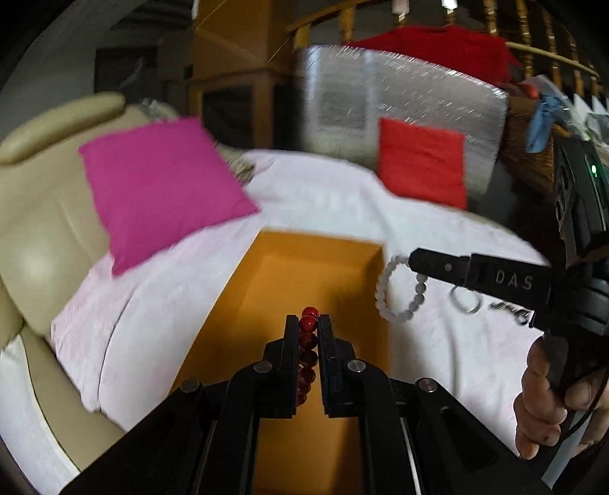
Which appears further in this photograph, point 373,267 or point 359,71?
point 359,71

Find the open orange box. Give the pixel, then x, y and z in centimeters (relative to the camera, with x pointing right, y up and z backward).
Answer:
(274, 274), at (-4.8, -2.1, -37.9)

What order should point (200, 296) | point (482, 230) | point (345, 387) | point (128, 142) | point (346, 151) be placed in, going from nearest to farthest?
point (345, 387) → point (200, 296) → point (128, 142) → point (482, 230) → point (346, 151)

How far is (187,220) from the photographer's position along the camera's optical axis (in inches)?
17.84

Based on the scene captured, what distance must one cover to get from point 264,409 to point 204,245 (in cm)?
44.4

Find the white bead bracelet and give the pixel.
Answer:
(396, 289)

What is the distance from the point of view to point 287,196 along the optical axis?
649 millimetres

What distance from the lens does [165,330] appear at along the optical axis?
290 millimetres

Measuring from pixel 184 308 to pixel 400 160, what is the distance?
88.9 cm

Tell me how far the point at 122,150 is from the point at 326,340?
582mm

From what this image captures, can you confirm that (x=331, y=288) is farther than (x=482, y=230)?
No

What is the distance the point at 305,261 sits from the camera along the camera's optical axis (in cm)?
39.8

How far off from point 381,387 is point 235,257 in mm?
392

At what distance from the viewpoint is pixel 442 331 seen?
292 mm

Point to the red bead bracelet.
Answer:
(307, 343)

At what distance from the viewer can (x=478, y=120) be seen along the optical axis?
695 millimetres

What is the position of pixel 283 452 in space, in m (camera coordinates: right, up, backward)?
(-0.020, -0.191, -0.177)

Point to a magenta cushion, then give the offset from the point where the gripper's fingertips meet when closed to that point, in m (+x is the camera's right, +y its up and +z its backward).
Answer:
[160,187], offset (-0.309, 0.195, -0.286)

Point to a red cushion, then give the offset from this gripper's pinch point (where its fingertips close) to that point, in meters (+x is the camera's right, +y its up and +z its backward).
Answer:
(423,164), offset (0.475, 0.424, -0.660)

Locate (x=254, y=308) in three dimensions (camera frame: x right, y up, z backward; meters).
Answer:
(-0.071, -0.067, -0.325)

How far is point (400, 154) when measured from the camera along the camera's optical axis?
820 millimetres

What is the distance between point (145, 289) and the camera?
35.1 cm
